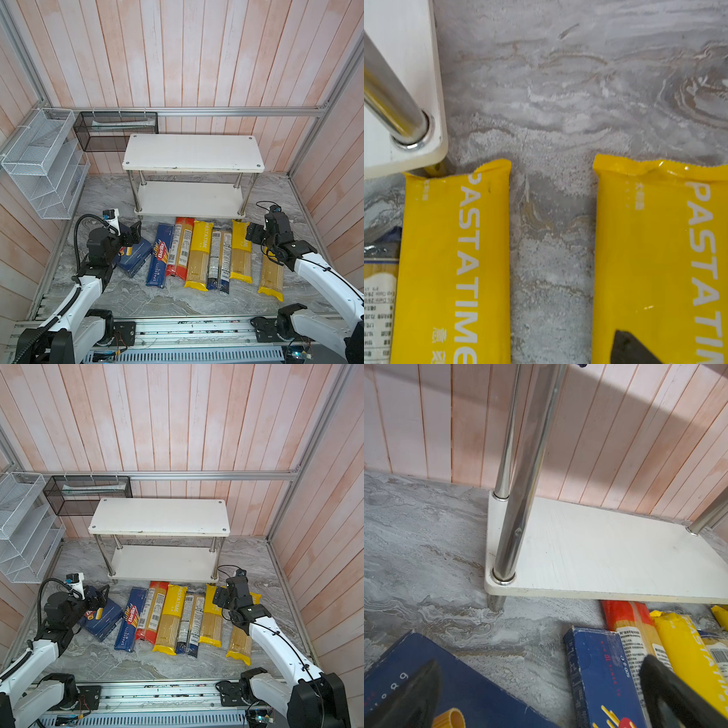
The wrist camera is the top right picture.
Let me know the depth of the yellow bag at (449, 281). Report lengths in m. 0.195m.
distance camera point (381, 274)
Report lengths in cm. 19.6cm.
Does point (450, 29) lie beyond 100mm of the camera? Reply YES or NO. YES.
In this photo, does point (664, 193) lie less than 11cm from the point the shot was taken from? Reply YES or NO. NO.
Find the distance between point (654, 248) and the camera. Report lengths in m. 0.208m.
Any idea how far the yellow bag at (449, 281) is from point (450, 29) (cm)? 23.8cm.
